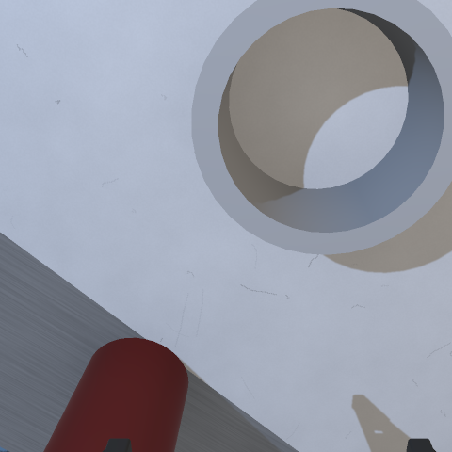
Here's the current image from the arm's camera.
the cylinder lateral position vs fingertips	Left by 2.4 inches
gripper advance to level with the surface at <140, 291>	4.8 inches
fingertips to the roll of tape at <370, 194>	Right by 1.7 inches, then up by 1.4 inches, then forward by 3.8 inches
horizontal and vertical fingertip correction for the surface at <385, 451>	Right by 2.8 inches, then down by 5.3 inches
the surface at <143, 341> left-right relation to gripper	Left
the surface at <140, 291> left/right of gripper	Left
